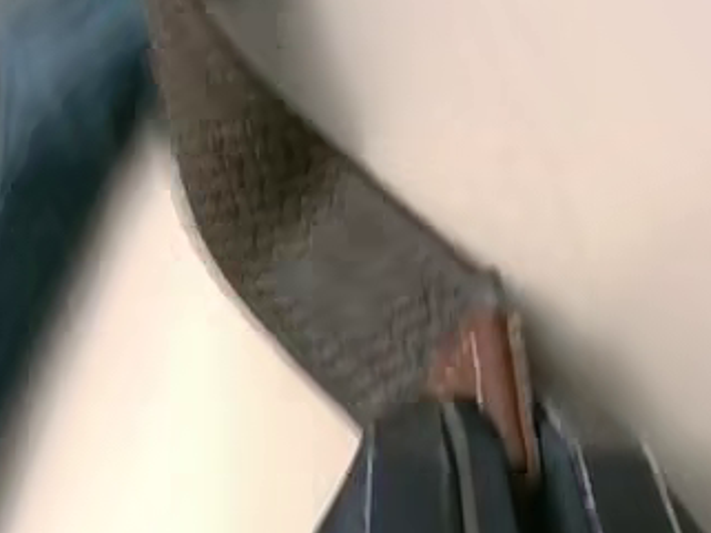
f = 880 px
The surface at x=379, y=149 and the surface at x=599, y=514: which is further from the camera? The surface at x=379, y=149.
I'm wondering how far the surface at x=357, y=385 is from the surface at x=379, y=149. Roughly 4.0cm.
How far is the surface at x=707, y=425 to the surface at x=565, y=129? Roughly 4.4cm.
How much distance separates the camera from the surface at x=18, y=215? Roughly 23.1cm.
The surface at x=357, y=385 is how far from the camera? Roughly 12.7cm.
What's the range from the camera to the surface at x=293, y=332? Roughly 14.2cm.
